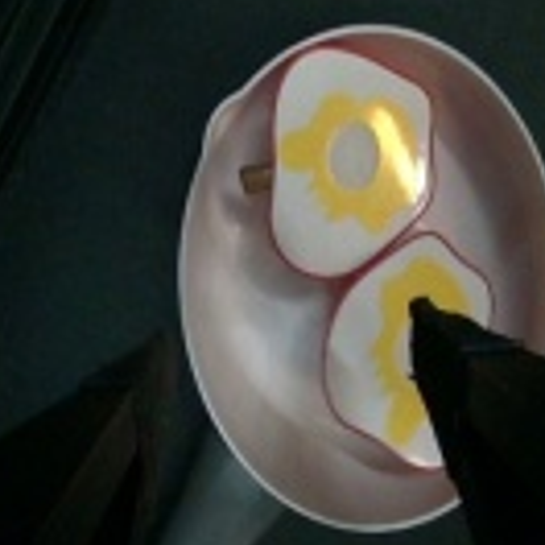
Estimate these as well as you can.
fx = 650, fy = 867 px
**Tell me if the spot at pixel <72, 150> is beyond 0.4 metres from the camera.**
No.

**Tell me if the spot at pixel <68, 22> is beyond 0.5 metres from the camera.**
No.

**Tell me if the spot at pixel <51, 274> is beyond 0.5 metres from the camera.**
No.

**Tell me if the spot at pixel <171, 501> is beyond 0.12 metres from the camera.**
Yes.

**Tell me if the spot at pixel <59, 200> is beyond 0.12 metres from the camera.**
Yes.

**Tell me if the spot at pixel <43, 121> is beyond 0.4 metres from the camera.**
No.

